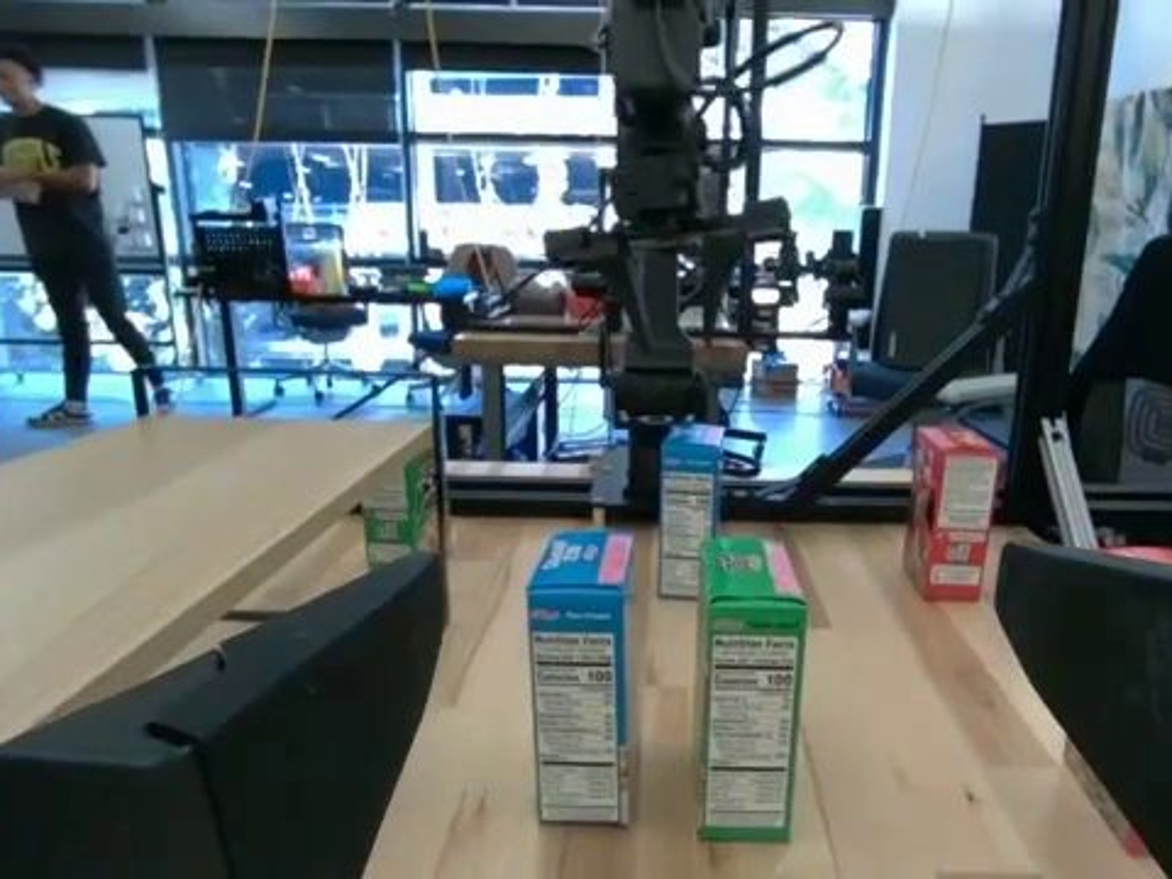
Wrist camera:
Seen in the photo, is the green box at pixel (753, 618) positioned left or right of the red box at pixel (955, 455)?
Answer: left
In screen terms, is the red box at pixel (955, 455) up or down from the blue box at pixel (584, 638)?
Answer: up
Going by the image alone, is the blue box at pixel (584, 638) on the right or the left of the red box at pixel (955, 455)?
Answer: left
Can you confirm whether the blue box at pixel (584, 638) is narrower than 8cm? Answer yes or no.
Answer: yes
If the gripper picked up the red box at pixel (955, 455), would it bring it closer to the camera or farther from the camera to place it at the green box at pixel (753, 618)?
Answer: closer
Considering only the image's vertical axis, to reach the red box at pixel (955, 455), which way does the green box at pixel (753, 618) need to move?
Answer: up
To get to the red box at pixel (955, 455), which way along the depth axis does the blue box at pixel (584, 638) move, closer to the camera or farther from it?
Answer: farther
